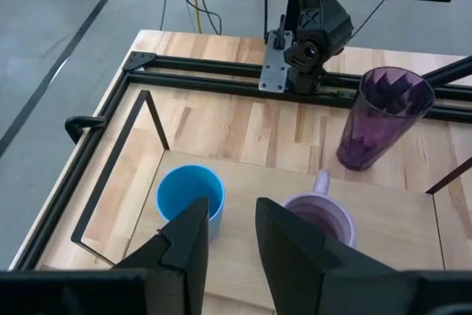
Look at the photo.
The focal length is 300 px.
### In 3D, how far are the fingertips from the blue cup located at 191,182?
The straight-line distance between the gripper tips and the blue cup located at 191,182 is 275 millimetres.

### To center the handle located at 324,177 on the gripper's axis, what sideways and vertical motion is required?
The alignment correction needed for the handle located at 324,177 in the tool frame is 128 millimetres right and 84 millimetres down.

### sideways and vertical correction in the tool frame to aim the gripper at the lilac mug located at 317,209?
The alignment correction needed for the lilac mug located at 317,209 in the end effector's frame is 118 millimetres right and 116 millimetres down.

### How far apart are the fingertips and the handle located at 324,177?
Distance from the fingertips to the handle located at 324,177: 271 millimetres.

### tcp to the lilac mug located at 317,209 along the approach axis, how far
In the gripper's forward direction, the gap from the tips to the lilac mug located at 317,209 measures 203 millimetres.

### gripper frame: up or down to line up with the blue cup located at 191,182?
In the gripper's own frame, the vertical direction toward the blue cup located at 191,182 is down.

